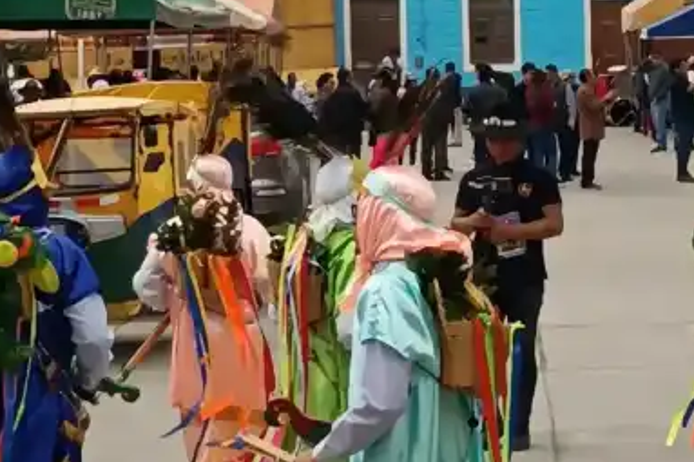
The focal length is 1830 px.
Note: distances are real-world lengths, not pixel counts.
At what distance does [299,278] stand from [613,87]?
20.4m

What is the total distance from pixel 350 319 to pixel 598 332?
7.30 m

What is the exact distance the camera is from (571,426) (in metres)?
8.75

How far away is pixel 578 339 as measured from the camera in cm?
1118

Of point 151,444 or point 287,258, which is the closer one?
point 287,258

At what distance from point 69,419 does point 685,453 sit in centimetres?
399

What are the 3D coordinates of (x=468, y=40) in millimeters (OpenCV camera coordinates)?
(1852, -2903, 27930)

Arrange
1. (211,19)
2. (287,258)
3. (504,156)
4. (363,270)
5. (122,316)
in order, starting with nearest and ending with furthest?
(363,270) < (287,258) < (504,156) < (122,316) < (211,19)

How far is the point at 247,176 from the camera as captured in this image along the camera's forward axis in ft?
41.7

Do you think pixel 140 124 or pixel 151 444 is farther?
pixel 140 124

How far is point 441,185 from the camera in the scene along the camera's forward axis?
704 inches

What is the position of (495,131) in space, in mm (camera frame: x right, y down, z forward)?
(605, -406, 7466)

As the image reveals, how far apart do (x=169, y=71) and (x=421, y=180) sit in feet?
51.5

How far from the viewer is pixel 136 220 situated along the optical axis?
11040 millimetres

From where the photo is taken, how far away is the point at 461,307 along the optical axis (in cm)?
405

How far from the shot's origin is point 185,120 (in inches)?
481

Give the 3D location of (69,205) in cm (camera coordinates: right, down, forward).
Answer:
(-162, -15, 1072)

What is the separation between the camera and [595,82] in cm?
2049

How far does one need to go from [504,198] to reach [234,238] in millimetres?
1421

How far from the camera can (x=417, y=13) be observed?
26826 mm

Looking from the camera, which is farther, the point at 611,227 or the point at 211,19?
the point at 611,227

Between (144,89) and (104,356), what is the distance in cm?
906

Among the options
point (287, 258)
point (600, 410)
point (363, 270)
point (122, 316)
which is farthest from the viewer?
point (122, 316)
